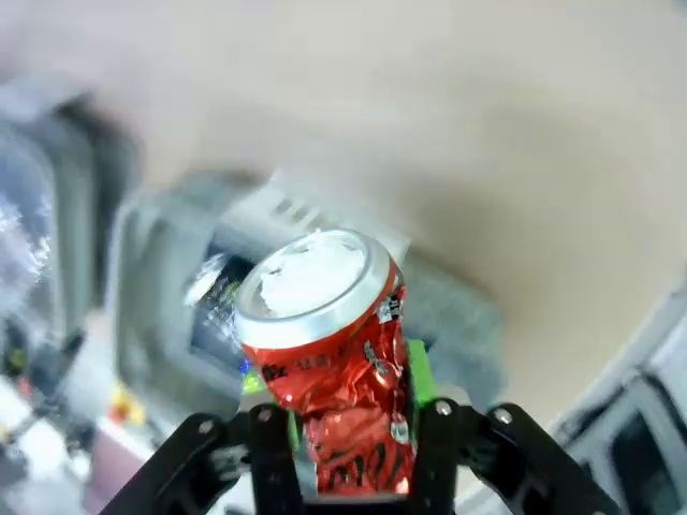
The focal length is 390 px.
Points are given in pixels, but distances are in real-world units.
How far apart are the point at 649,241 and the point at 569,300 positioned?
0.277 feet

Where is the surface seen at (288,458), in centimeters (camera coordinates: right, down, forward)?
(-1.4, 4.8, 8.7)

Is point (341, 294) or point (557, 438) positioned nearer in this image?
point (341, 294)

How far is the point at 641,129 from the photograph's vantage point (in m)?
0.211

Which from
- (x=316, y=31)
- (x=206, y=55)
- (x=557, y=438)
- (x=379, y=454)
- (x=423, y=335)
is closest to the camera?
(x=379, y=454)

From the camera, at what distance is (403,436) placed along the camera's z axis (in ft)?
0.357

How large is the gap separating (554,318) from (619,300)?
2.38 inches

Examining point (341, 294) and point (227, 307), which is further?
point (227, 307)

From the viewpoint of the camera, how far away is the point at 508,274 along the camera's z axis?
278mm

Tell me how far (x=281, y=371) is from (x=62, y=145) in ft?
0.916

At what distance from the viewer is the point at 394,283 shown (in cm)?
12.4

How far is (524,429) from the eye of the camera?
0.092 metres

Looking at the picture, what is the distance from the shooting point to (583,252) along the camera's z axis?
256 mm

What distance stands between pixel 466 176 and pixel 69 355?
2.148 ft

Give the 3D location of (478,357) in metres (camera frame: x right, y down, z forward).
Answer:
(0.081, 0.056, 0.220)

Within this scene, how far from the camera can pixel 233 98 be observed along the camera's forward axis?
27.6 cm

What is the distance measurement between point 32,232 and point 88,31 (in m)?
0.259

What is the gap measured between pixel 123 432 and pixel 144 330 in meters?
0.510

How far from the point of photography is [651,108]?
7.98 inches

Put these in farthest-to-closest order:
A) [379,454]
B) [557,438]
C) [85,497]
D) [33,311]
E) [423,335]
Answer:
[557,438] > [85,497] > [33,311] > [423,335] > [379,454]

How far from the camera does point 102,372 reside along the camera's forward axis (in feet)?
2.170

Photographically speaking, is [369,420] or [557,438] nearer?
[369,420]

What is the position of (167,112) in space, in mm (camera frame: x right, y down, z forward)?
(-151, -132, 292)
